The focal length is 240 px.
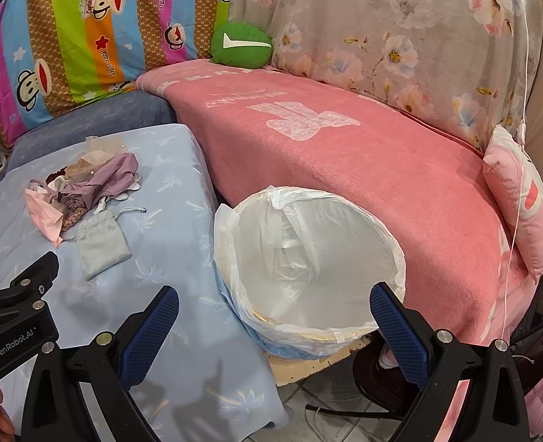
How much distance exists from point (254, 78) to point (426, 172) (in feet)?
2.507

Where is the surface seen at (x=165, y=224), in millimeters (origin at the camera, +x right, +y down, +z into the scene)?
(-150, 5, 310)

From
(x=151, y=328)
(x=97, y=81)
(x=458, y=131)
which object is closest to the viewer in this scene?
(x=151, y=328)

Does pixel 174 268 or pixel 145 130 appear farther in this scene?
pixel 145 130

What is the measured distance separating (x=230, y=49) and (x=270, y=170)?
1020 mm

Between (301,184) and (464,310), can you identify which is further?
(301,184)

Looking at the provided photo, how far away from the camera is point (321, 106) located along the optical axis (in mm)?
642

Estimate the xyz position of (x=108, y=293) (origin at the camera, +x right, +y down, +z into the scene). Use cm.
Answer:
(-19.3, 8.5, 22.2)

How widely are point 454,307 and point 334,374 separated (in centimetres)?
73.7

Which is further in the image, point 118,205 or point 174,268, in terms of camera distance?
point 118,205

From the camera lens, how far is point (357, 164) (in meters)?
0.417

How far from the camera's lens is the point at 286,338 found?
206 mm

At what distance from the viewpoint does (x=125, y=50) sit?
2.337 feet

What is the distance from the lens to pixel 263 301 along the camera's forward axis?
463 mm

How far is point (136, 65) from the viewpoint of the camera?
825 millimetres

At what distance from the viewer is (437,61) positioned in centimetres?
54.4

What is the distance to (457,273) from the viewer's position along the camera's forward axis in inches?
10.37

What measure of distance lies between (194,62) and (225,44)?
196 mm

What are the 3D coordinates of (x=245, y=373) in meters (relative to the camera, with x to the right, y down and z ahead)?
(-0.025, 0.144, 0.190)

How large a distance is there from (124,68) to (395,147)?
3.867 feet

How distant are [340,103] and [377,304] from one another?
30.26 inches

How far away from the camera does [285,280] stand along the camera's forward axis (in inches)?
19.55

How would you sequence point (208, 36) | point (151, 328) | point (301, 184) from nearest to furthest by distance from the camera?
point (151, 328)
point (301, 184)
point (208, 36)
